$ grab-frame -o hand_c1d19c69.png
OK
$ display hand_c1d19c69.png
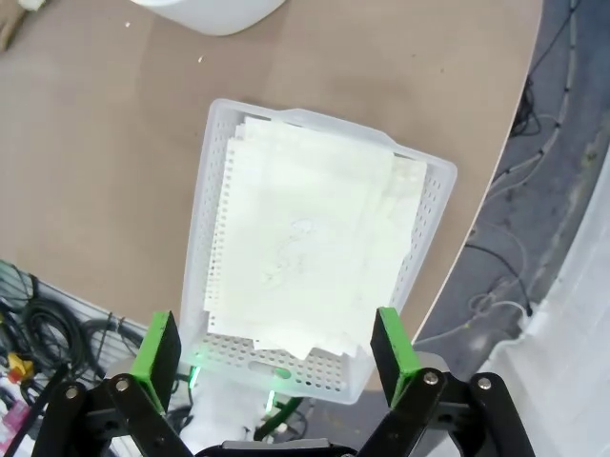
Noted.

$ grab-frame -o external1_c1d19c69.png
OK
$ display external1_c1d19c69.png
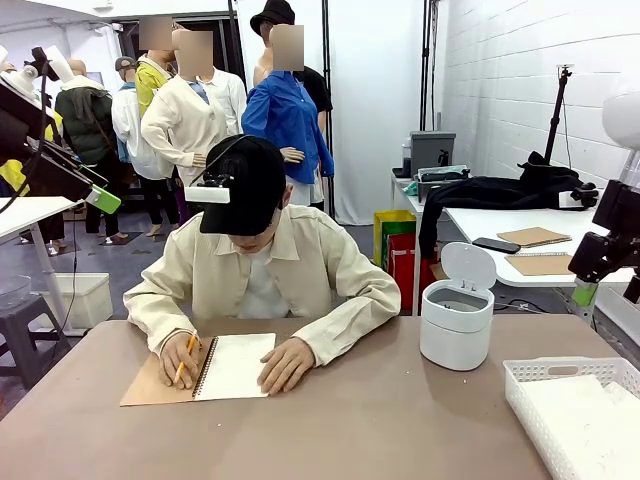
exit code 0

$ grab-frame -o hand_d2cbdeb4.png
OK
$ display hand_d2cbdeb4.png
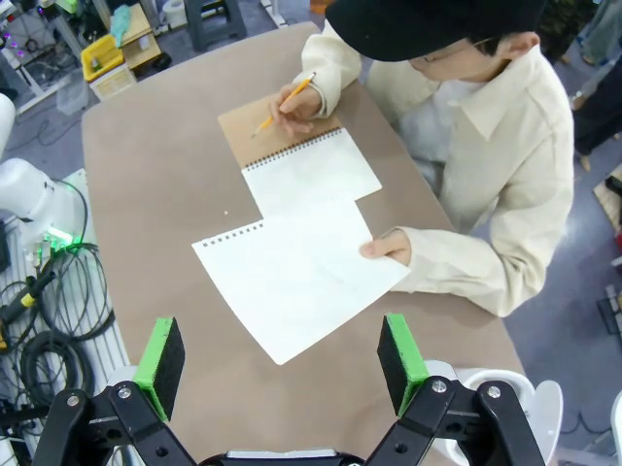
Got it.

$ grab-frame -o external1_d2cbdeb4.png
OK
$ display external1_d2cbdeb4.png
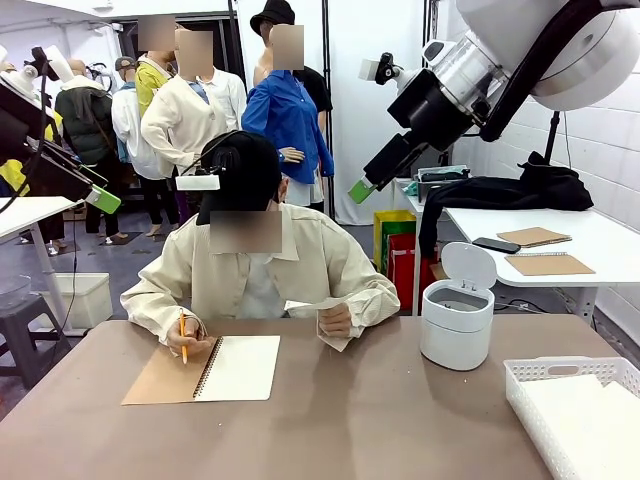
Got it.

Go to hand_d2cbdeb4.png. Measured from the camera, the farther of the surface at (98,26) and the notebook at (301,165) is the surface at (98,26).
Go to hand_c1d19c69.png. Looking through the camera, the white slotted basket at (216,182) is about 32.0 centimeters away.
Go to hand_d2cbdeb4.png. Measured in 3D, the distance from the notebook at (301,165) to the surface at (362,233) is 16.2 centimeters.
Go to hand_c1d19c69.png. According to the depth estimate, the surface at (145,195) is 37.5 centimeters from the camera.
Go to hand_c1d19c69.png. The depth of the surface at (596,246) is 106.7 centimeters.
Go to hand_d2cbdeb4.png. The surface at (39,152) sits 179.7 centimeters from the camera.
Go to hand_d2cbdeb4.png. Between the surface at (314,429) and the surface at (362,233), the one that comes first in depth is the surface at (314,429).
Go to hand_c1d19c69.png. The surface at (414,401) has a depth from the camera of 8.5 centimeters.
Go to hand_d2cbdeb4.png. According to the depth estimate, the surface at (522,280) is 47.9 centimeters from the camera.
